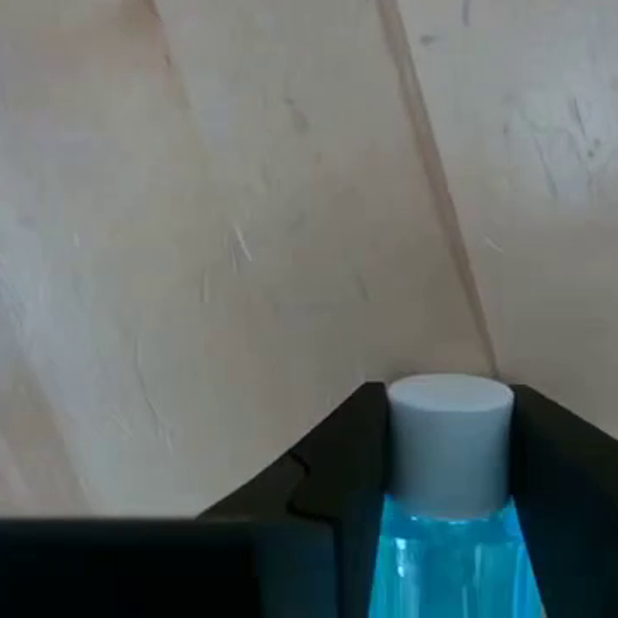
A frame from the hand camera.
- Where would the white cap at pixel (452,409) land, top or bottom, once the image is given a quarter-turn counterclockwise?
- top
- Would someone who claims the white cap at pixel (452,409) lies left of the image centre be mistaken?
- yes
